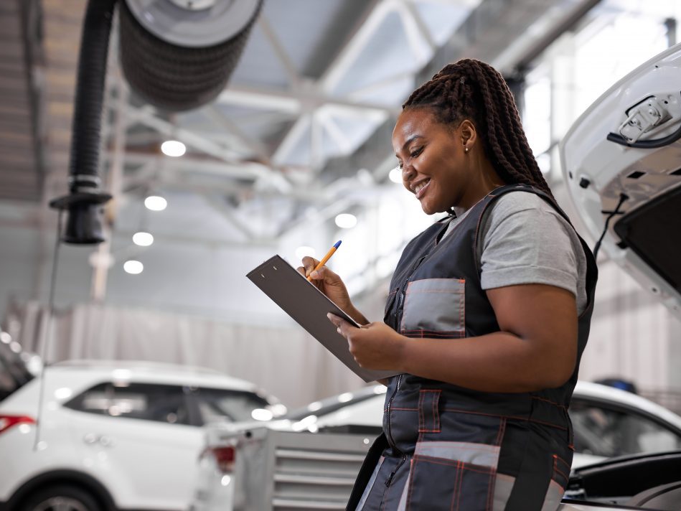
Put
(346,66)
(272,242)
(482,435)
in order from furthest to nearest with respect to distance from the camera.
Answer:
(272,242) > (346,66) > (482,435)

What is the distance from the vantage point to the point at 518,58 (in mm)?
6353

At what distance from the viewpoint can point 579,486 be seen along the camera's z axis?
2.48 metres

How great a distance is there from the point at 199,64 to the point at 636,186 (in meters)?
2.68

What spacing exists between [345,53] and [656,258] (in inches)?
410

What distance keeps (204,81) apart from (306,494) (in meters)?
2.24

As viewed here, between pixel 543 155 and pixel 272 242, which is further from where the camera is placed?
pixel 272 242

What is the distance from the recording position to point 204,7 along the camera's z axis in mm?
4137

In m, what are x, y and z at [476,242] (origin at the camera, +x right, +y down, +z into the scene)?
(0.24, -0.02, 1.45)

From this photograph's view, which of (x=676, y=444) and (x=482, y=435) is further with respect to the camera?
(x=676, y=444)

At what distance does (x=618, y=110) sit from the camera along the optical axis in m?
1.98

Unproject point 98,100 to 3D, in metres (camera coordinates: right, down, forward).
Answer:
(-1.28, -0.82, 4.40)

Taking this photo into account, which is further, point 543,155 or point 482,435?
point 543,155

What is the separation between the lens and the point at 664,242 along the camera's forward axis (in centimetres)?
228

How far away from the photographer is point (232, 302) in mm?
20564

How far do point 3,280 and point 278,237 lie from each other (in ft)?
20.9

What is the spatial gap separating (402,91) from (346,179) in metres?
1.93

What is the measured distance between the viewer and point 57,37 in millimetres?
8063

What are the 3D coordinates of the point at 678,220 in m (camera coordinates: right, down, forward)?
(0.89, -0.09, 2.17)

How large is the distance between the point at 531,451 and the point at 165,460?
547cm

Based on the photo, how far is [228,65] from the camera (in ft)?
14.4

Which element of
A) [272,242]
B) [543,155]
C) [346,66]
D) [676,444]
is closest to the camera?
[676,444]

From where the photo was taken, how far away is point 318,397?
1317 centimetres
